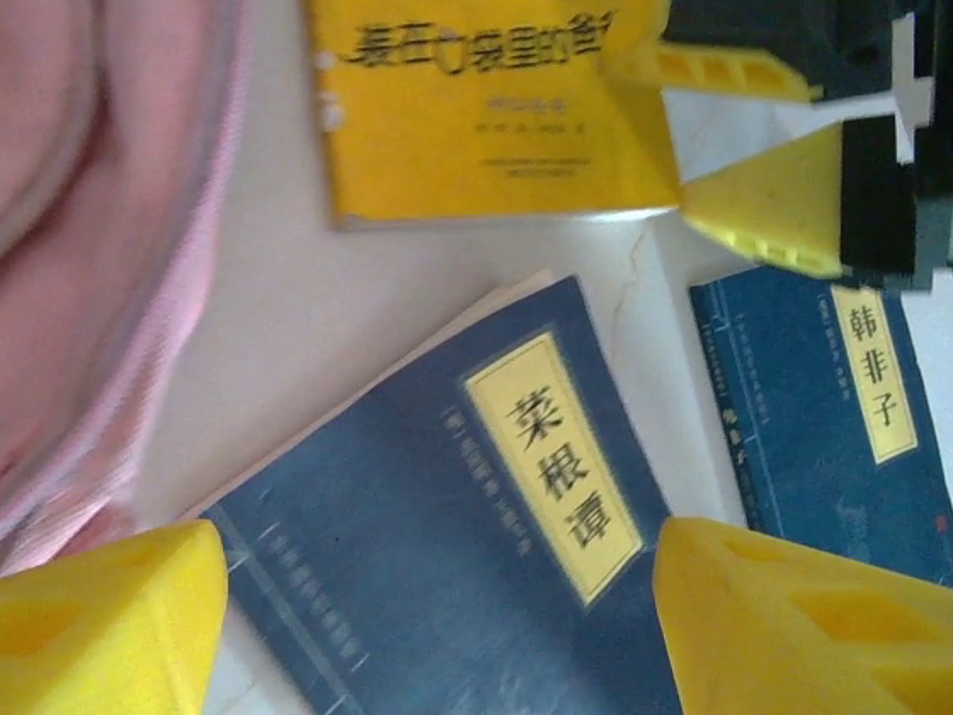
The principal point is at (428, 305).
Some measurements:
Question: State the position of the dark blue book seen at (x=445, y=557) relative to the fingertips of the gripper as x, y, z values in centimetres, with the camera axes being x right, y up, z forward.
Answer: [0.4, -4.1, 10.7]

